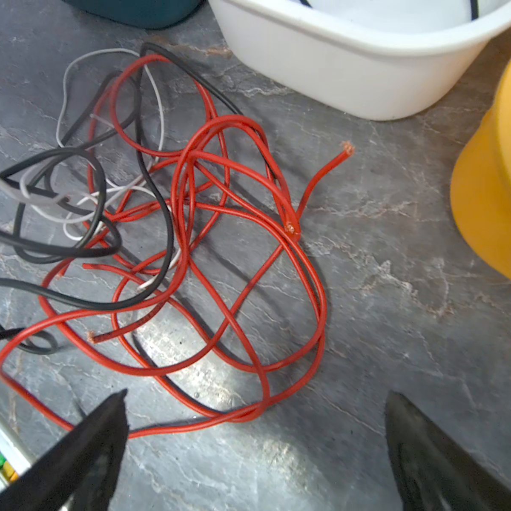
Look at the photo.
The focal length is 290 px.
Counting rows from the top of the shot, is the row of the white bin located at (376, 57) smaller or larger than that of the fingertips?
The row number is smaller for the white bin located at (376, 57).
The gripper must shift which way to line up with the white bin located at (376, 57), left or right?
My answer: right.
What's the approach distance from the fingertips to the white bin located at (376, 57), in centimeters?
Close to 6.6 cm.
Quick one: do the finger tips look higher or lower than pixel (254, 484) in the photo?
The finger tips are higher in the photo.
